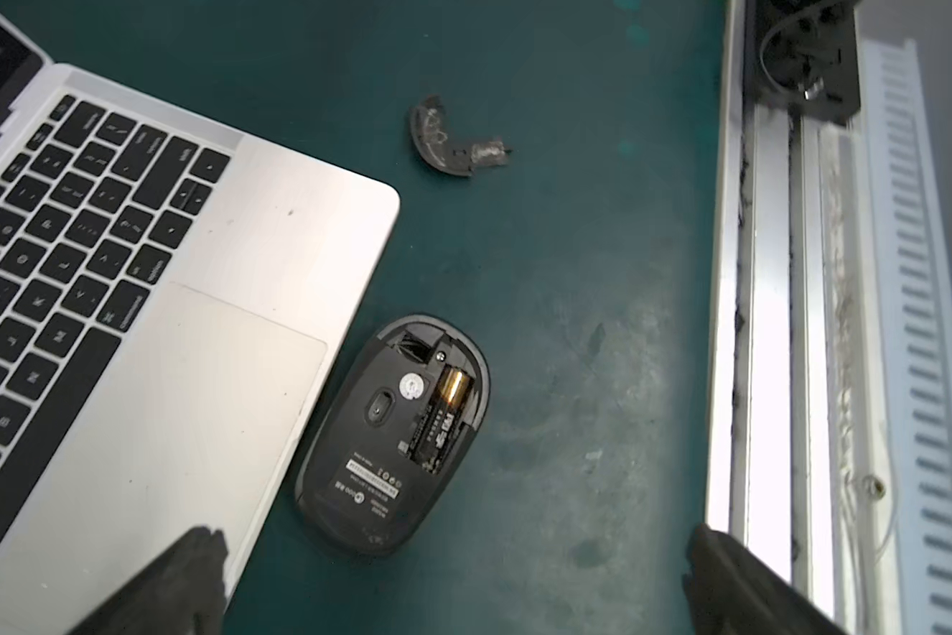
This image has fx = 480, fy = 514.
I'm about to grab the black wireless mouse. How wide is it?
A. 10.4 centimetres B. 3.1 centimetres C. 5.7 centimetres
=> C
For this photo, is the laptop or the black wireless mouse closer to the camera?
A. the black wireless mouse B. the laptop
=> A
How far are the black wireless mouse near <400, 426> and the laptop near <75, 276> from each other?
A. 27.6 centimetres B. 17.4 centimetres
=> B
